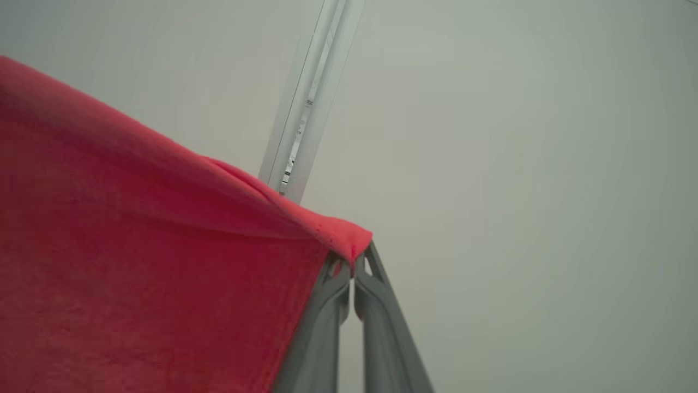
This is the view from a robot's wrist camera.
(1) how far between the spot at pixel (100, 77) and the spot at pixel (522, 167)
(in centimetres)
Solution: 73.7 centimeters.
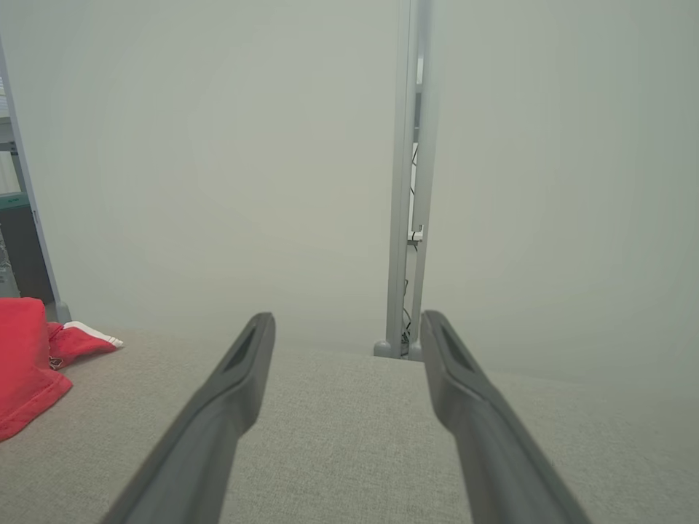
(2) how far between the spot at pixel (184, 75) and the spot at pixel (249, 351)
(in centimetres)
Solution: 85.2 centimeters.
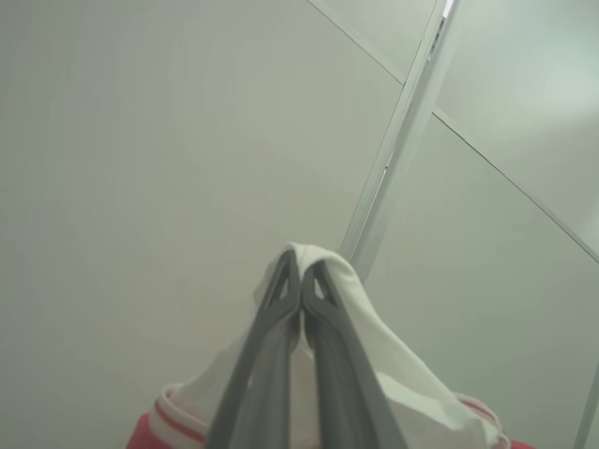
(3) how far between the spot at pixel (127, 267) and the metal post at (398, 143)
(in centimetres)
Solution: 45.5 centimeters.
